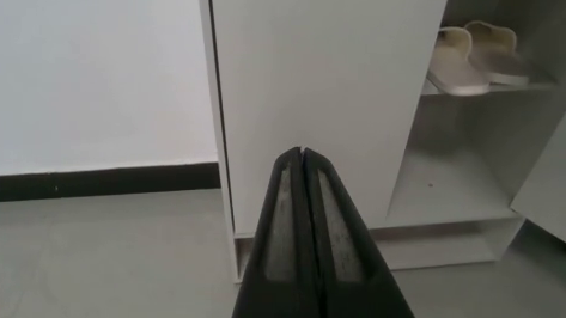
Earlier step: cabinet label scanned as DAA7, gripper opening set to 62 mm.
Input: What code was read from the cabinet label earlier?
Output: DAA7
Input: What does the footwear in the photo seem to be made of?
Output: Foam or soft rubber
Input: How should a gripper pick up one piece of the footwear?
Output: Gently, by its strap
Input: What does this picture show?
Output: A dark two-fingered gripper points toward a white cabinet with a pair of beige slippers on an open shelf, standing on a grey floor by a white wall with a dark baseboard.
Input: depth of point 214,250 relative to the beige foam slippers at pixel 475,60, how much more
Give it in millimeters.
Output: That's about 183 millimetres.
